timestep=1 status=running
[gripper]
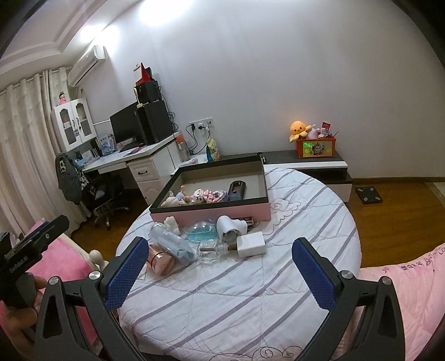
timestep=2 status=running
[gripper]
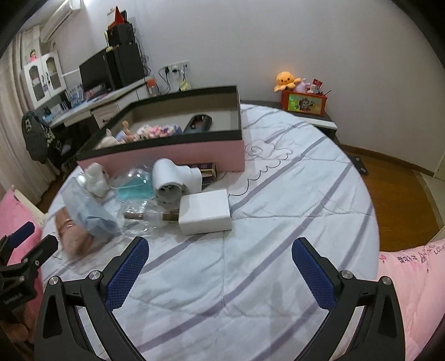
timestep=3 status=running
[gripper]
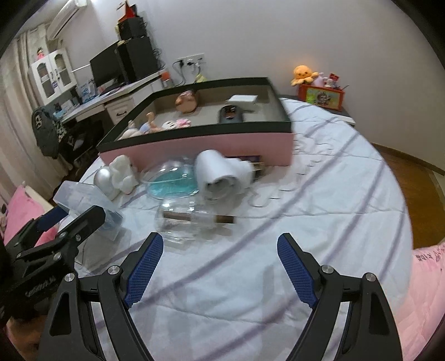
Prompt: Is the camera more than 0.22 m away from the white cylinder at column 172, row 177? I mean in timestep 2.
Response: No

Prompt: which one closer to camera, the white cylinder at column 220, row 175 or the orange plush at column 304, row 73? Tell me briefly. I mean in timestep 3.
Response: Should be the white cylinder.

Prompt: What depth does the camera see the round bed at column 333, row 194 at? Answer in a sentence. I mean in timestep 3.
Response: That's 0.16 m.

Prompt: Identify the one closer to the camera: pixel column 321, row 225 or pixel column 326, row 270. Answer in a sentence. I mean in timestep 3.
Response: That's pixel column 326, row 270.

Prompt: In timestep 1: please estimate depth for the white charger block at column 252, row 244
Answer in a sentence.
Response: I'd estimate 0.28 m.

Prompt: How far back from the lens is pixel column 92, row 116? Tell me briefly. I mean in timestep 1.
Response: Depth: 1.86 m.

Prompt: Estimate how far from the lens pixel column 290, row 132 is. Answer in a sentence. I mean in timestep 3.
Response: Its depth is about 0.17 m.

